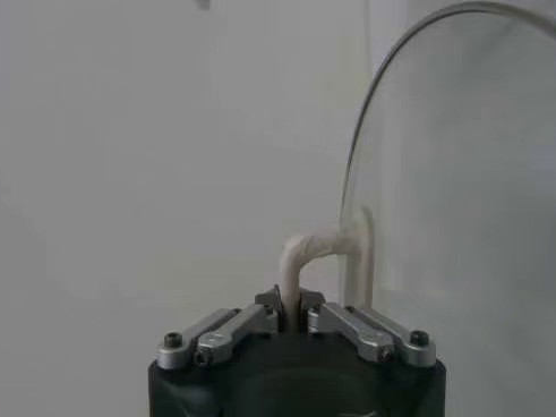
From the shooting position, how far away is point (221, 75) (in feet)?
1.696

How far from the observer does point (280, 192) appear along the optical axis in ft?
1.759

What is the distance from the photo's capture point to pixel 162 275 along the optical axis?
53.6 cm

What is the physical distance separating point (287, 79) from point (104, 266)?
14.69 inches

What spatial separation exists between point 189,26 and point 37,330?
0.488 metres

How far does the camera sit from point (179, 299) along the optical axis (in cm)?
54.1

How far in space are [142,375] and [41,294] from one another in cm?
19.0

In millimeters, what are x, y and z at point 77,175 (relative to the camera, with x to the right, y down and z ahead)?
(-284, -47, 515)

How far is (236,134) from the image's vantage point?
52.6 cm

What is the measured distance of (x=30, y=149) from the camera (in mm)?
508

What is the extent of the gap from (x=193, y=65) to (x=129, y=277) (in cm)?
31.4

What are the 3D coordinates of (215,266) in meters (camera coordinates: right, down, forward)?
(-0.091, 0.085, 0.540)

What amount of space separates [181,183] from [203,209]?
0.048 m

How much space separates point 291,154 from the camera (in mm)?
532

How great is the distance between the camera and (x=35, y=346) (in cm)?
53.4

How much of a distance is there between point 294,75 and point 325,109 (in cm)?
6.4

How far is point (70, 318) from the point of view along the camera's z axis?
53.3 cm

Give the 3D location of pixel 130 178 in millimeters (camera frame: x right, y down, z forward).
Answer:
(-209, -42, 521)
